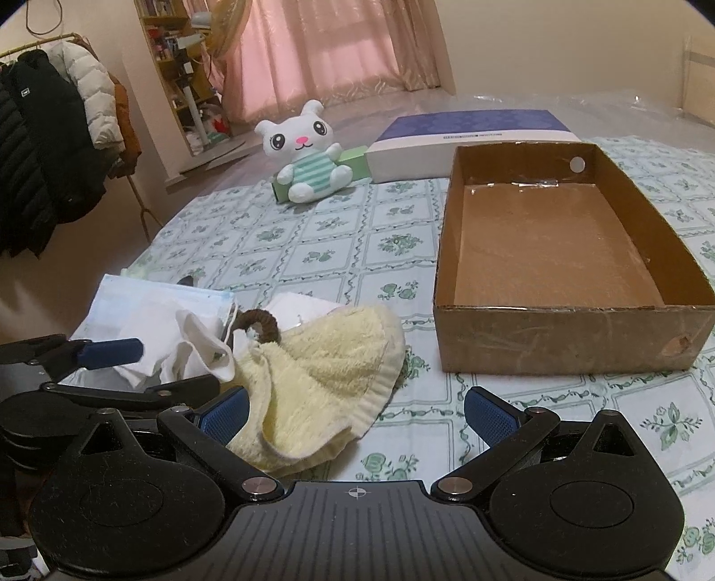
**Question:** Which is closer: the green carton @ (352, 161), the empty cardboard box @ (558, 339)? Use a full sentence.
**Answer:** When the green carton @ (352, 161) and the empty cardboard box @ (558, 339) are compared by distance to the camera, the closer is the empty cardboard box.

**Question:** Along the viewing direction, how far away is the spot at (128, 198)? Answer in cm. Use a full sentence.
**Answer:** Relative to the camera, the spot at (128, 198) sits at a depth of 129.8cm.

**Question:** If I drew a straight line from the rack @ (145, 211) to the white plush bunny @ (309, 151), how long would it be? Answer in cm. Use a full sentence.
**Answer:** The distance from the rack @ (145, 211) to the white plush bunny @ (309, 151) is 132.9cm.

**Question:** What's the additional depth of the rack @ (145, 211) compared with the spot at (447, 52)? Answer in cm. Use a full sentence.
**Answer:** From the camera, the rack @ (145, 211) is more distant than the spot at (447, 52) by 40.3cm.

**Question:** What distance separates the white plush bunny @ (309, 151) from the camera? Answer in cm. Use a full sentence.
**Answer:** From the look of it, the white plush bunny @ (309, 151) is 50.4cm from the camera.

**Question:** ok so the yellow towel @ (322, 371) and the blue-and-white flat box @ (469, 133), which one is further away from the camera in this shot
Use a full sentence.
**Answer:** Depth comparison of the yellow towel @ (322, 371) and the blue-and-white flat box @ (469, 133): the farther is the blue-and-white flat box.

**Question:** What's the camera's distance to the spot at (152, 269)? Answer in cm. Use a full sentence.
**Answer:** The camera is separated from the spot at (152, 269) by 51.5cm.

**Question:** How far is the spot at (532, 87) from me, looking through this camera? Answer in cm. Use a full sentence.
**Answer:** Seen from the camera, the spot at (532, 87) lies at a depth of 98.3cm.

